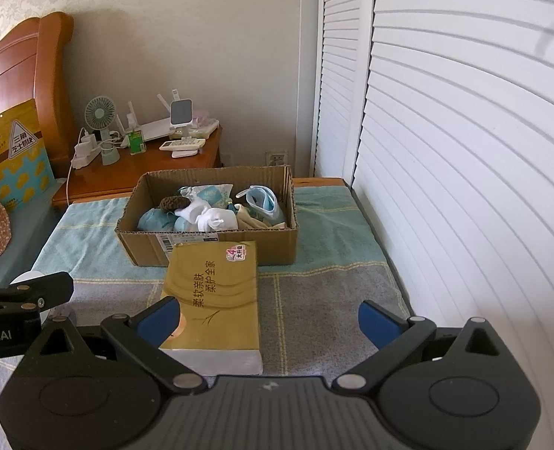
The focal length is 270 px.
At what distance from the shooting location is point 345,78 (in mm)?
582

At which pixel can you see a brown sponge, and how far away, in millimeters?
[174, 202], 354 millimeters

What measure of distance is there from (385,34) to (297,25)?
23.42 inches

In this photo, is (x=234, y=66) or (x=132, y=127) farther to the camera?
(x=234, y=66)

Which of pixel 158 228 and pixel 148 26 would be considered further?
pixel 148 26

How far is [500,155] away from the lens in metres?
0.157

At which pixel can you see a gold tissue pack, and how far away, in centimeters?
(214, 294), 24.4 centimeters

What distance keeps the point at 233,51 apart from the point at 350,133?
1.901ft

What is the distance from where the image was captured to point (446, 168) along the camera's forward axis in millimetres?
232

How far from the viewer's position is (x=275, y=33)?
0.756 metres

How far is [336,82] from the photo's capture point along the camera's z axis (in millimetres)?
648

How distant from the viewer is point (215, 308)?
0.760 ft

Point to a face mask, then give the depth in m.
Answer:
[262, 200], 0.379 m

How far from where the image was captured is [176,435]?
3.6cm

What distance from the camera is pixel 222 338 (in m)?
0.210

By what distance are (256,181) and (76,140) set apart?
0.786 metres

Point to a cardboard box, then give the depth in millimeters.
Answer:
(275, 246), 323 millimeters

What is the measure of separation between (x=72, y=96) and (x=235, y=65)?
2.074ft

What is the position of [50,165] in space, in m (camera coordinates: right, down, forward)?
(-0.752, -0.211, 0.680)

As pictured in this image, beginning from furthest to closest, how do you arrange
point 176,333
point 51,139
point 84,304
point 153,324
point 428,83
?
point 51,139 → point 84,304 → point 428,83 → point 176,333 → point 153,324

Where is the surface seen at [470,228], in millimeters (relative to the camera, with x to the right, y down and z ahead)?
(172, 1, 204)
